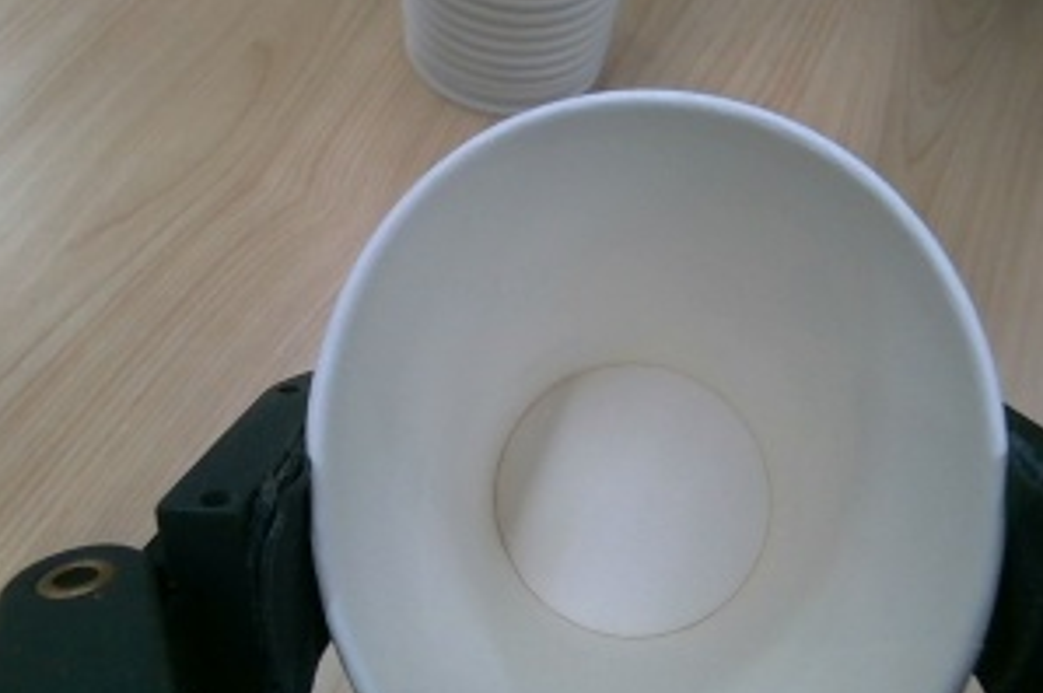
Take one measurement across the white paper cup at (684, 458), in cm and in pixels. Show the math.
Physical size ≈ 7.2 cm
Endpoints: (313, 458), (1002, 458)
Size in the image = 1002 − 313 = 689 px
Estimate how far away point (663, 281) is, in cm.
11.2
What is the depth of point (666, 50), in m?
0.28
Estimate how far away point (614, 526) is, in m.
0.14
